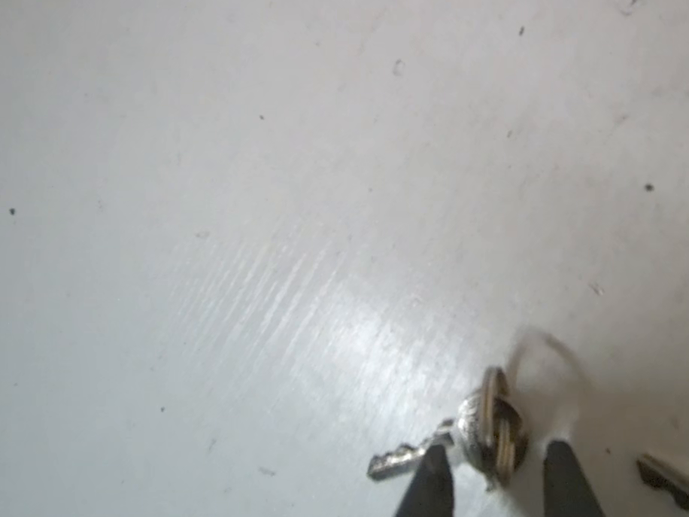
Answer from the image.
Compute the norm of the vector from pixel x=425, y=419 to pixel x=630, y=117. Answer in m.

0.076 meters

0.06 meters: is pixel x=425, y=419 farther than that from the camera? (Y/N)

Y

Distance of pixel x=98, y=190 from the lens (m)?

0.175 meters

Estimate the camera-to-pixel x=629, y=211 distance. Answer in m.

0.090 meters

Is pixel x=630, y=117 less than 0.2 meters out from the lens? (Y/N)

Y

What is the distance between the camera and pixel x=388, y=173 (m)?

0.120 meters

